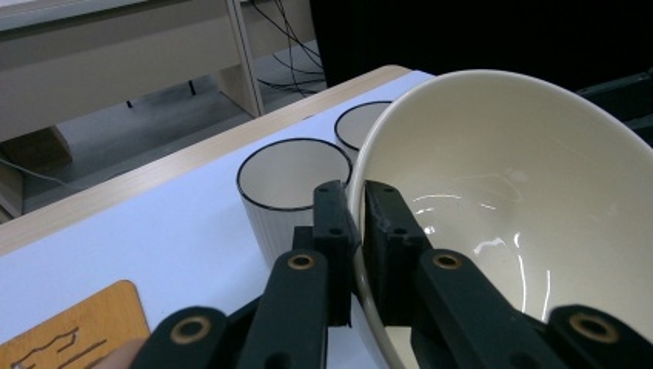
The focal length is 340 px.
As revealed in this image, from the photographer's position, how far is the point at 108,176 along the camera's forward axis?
1609mm

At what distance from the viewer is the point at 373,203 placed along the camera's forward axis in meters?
0.09

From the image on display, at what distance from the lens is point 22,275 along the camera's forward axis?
0.33m

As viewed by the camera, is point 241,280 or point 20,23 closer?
point 241,280

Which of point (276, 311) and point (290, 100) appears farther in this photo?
point (290, 100)

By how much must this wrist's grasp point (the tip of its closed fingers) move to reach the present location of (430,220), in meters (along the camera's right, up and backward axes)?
(0.038, -0.009, -0.037)

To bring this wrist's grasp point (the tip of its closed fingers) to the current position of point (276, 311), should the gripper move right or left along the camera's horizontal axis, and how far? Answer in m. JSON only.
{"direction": "left", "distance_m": 0.018}

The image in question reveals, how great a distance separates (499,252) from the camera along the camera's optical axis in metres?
0.15

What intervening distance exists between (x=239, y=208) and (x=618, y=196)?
0.32 metres

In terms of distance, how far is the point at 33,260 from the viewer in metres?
0.34

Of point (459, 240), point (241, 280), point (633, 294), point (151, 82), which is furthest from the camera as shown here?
point (151, 82)

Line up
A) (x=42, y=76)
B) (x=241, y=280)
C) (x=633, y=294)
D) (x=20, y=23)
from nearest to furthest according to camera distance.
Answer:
(x=633, y=294)
(x=241, y=280)
(x=20, y=23)
(x=42, y=76)

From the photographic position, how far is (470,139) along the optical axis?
0.441 ft

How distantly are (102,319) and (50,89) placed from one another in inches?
55.36

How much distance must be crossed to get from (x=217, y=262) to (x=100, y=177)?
1632 mm

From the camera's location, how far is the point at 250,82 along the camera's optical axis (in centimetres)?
175.8

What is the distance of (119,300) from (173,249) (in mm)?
63

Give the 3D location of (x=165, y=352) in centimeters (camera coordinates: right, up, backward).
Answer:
(-2.4, -2.6, -5.0)

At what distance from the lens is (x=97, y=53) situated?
129.7 cm

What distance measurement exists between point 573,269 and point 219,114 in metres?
2.06

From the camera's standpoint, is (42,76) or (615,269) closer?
(615,269)

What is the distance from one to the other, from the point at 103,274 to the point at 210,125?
1.71 metres

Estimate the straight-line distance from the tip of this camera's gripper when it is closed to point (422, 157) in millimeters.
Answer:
42

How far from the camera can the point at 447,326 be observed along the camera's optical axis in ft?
0.18

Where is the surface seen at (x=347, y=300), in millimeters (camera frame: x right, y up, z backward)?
(5, -26, -76)

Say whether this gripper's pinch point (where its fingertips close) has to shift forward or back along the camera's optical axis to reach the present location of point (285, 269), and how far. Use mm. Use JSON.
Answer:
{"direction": "back", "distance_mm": 47}

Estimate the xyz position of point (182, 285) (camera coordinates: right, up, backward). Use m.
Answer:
(-0.128, -0.090, -0.298)
